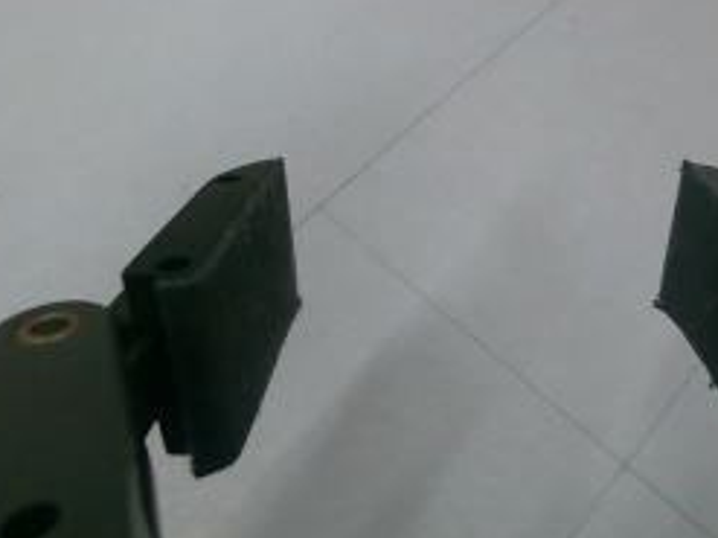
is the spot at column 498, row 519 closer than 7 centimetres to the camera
No

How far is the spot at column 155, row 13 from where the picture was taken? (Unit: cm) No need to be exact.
19 centimetres

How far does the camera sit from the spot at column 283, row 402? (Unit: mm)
133 millimetres

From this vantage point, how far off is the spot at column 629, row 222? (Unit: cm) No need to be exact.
14 centimetres

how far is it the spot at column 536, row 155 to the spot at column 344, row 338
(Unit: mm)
67 millimetres

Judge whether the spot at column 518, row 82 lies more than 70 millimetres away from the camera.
Yes

